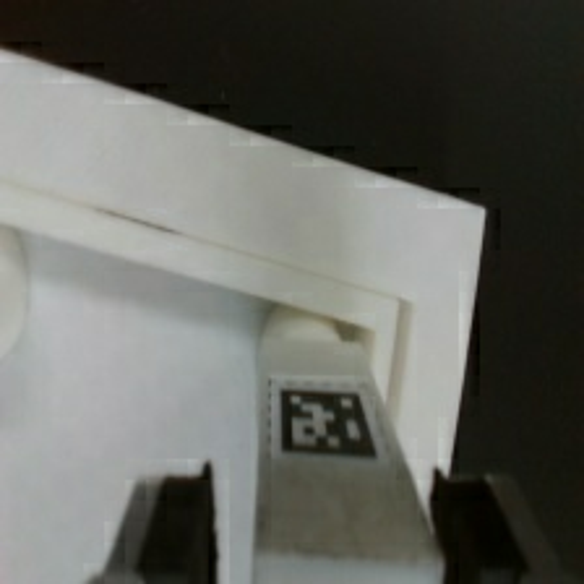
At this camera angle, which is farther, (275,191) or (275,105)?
(275,105)

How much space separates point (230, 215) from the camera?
12.3cm

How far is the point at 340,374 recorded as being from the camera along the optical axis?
0.103m

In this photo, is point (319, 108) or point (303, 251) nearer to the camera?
point (303, 251)

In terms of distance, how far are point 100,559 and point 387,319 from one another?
0.399 ft

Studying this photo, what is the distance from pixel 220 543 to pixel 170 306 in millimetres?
57

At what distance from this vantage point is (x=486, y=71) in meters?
0.152

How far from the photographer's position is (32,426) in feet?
0.499

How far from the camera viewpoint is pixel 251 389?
0.516 feet

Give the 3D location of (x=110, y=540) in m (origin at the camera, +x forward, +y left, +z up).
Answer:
(0.160, 0.072, -0.055)

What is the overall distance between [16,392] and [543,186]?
20.2cm

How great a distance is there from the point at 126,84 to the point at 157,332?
0.164 feet

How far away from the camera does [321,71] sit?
0.147 meters

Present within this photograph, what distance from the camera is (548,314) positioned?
16.5 cm

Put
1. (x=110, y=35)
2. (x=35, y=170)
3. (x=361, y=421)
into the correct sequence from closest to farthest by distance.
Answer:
(x=361, y=421) → (x=35, y=170) → (x=110, y=35)

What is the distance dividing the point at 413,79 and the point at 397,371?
0.061 meters

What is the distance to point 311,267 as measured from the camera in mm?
127

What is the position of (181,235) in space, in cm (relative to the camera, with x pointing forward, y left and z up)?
(12.2, 3.4, 0.9)

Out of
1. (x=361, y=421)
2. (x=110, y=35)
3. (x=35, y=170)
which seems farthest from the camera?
(x=110, y=35)

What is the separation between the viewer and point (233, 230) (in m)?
0.123

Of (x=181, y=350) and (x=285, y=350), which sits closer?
(x=285, y=350)

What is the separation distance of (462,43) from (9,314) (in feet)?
0.546

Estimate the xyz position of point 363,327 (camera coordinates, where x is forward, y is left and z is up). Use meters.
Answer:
(0.133, -0.022, -0.007)
